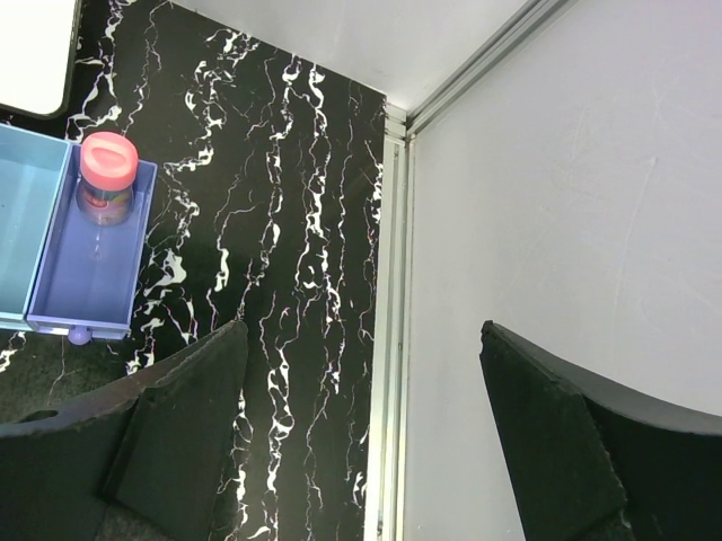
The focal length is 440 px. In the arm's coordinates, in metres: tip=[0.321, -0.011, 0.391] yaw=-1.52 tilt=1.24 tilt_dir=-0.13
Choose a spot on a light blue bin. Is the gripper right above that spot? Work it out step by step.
Light blue bin: pixel (34, 160)
Spot straight below the gripper: (196, 395)
Gap right in the picture: about -0.181 m
Gap up in the picture: about 0.215 m
Picture right, in the arm's axes = (cos(yaw), sin(yaw)) = (cos(-1.52), sin(-1.52)) = (0.051, -0.999)
Picture up, in the arm's axes = (-sin(yaw), cos(yaw)) = (0.999, 0.051)
Move = gap right * picture right + gap up * picture up = -0.181 * (0.051, -0.999) + 0.215 * (0.999, 0.051) = (0.206, 0.192) m
Target = tip + move = (0.321, -0.011) + (0.206, 0.192) = (0.527, 0.181) m
Distance to move = sqrt(0.206^2 + 0.192^2) = 0.282 m
Lined up (within 0.02 m)? 0.282 >= 0.02, so no
